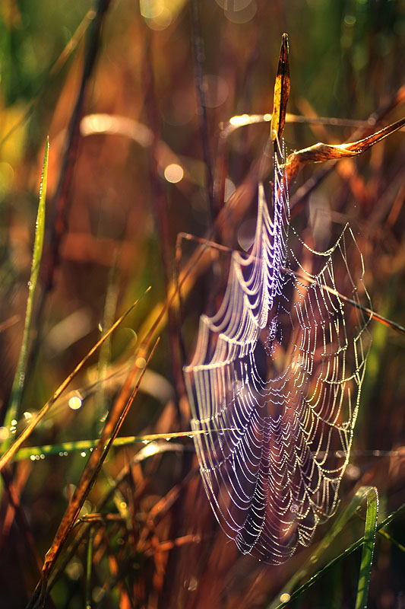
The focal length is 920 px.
Operator: Work out how far the brown dry leaf tip at pixel column 280, row 91 is from the camera's viewpoint. Round it. Reply in plain English.
Robot: Approximately 0.36 meters.
Operator: Checking: how far is the blade of grass at pixel column 95, row 467 from my camera right now? Round it. Reply in plain English.
Robot: The blade of grass at pixel column 95, row 467 sits about 0.37 meters away.
Operator: How much extra depth does the spot at pixel column 283, row 503 have over the out-of-focus grass blade at pixel column 93, row 443? Round it. Reply in plain English.
Robot: 0.12 meters farther.
Operator: Which of the spot at pixel column 41, row 471 and the spot at pixel column 186, row 506 is at the front, depth-wise? Reply in plain English.
Robot: The nearer one is the spot at pixel column 186, row 506.
Operator: Find the distance between the spot at pixel column 242, row 504 and the camera. Round it. Reply in plain English.
Robot: Roughly 0.49 meters.
